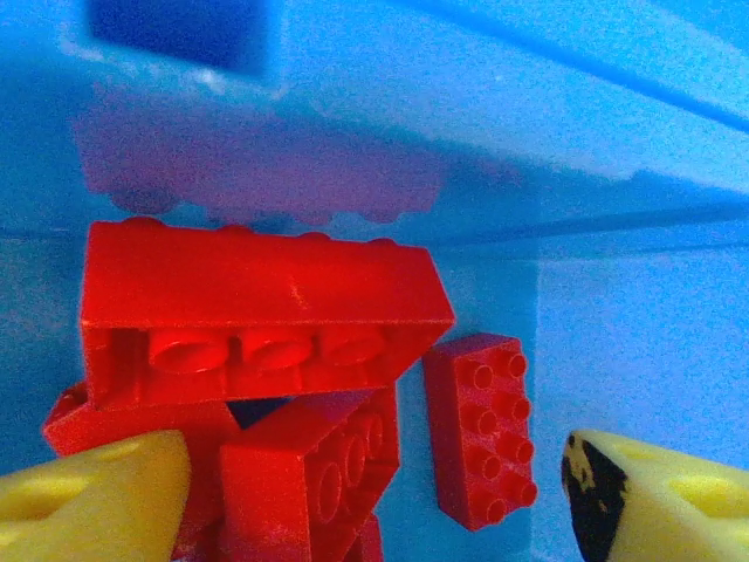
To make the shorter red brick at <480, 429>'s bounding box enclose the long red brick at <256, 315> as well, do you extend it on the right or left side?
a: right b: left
b
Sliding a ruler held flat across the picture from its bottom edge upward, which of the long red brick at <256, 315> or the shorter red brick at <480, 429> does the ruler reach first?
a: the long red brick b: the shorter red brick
b
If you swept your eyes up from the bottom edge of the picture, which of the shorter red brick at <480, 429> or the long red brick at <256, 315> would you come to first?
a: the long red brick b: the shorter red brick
b
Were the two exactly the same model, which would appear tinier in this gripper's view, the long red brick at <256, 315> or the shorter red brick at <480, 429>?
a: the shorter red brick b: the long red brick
a
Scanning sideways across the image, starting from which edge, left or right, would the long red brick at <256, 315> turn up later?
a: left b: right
b
